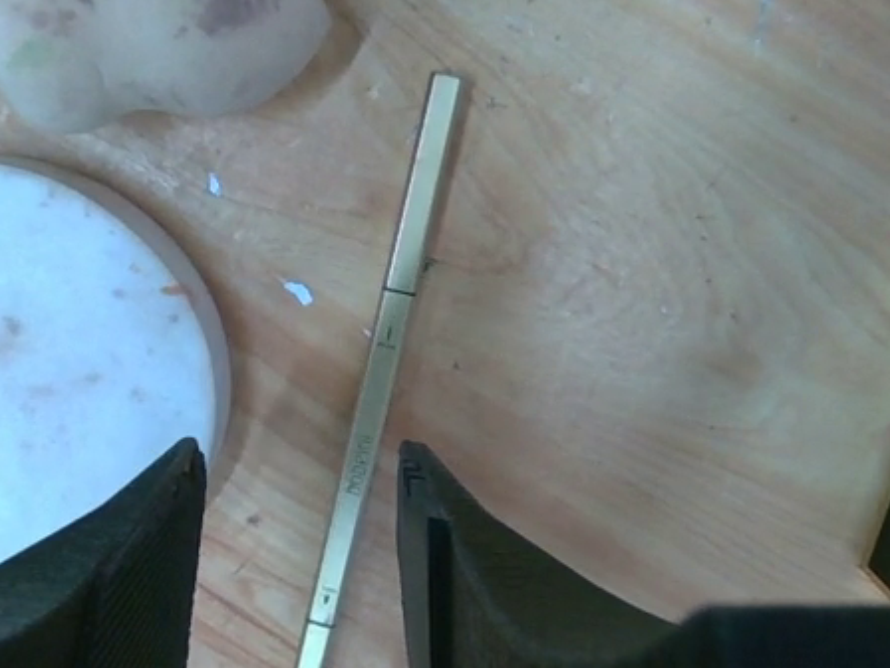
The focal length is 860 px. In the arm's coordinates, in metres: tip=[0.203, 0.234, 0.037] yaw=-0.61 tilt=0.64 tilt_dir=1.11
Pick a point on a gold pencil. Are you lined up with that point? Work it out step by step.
Gold pencil: pixel (376, 402)
Spot straight below the gripper: (322, 418)
Error right in the image ≈ 0.010 m
Error up in the image ≈ 0.005 m
Image right, in the arm's axes = (cos(yaw), sin(yaw)) = (cos(-0.61), sin(-0.61)) = (0.820, -0.573)
Image up, in the arm's axes = (-sin(yaw), cos(yaw)) = (0.573, 0.820)
Move = error right × image right + error up × image up = 0.010 × (0.820, -0.573) + 0.005 × (0.573, 0.820) = (0.011, -0.002) m
Target = tip + move = (0.203, 0.234) + (0.011, -0.002) = (0.214, 0.232) m
Length of the move = √(0.011² + (-0.002)²) = 0.011 m
Lined up (within 0.02 m)? 0.011 < 0.02, so yes
